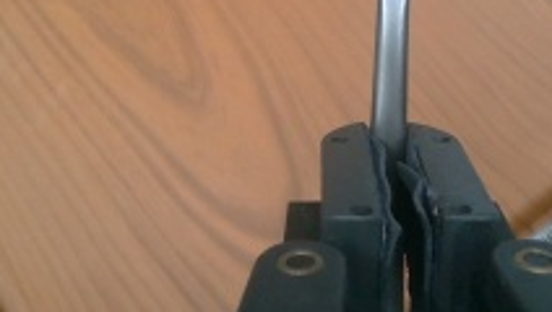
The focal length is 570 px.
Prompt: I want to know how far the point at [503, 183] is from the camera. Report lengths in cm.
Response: The range from the camera to the point at [503, 183] is 21.1 centimetres.

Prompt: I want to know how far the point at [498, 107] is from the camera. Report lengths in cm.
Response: The range from the camera to the point at [498, 107] is 21.6 centimetres.

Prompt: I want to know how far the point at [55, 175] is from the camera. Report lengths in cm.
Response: The range from the camera to the point at [55, 175] is 24.8 centimetres.

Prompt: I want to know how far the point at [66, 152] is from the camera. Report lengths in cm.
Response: The range from the camera to the point at [66, 152] is 24.9 centimetres.

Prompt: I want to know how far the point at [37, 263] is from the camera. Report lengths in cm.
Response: The range from the camera to the point at [37, 263] is 24.4 centimetres.

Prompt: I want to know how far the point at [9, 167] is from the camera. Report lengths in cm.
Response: The range from the camera to the point at [9, 167] is 25.3 centimetres.

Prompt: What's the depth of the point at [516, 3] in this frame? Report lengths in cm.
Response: The range from the camera to the point at [516, 3] is 22.0 centimetres.

